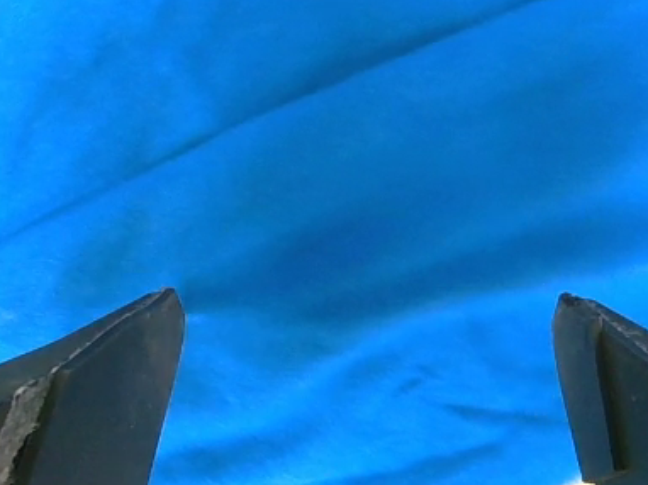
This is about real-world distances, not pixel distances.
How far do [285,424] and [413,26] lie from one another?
0.11m

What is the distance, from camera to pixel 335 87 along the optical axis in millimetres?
146

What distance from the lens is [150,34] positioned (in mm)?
138

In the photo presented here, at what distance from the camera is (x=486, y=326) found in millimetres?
175

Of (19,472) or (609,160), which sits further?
(609,160)

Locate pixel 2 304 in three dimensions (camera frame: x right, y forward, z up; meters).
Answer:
(-0.073, 0.158, -0.014)

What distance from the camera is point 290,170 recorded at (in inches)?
5.95

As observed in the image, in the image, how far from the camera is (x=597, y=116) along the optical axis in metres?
0.15

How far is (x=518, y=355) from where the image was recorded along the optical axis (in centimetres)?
17.9

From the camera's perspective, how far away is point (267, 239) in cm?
15.7

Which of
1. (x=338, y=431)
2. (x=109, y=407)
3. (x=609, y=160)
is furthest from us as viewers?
(x=338, y=431)

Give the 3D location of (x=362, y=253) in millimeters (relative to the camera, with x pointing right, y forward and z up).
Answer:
(9, 161, -3)

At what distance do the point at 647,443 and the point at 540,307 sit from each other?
0.07m

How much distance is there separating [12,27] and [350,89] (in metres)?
0.07

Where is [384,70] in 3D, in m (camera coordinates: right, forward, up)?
(0.013, 0.146, 0.038)

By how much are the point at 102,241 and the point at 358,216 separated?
0.191 ft

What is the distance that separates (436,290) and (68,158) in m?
0.09

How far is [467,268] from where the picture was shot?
0.547ft

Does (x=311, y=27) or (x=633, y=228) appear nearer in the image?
(x=311, y=27)

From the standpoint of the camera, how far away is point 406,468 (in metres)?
0.19

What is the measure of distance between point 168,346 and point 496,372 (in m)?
0.09

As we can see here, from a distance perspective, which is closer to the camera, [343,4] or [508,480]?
[343,4]

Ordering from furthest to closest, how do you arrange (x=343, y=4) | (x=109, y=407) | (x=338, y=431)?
(x=338, y=431)
(x=343, y=4)
(x=109, y=407)
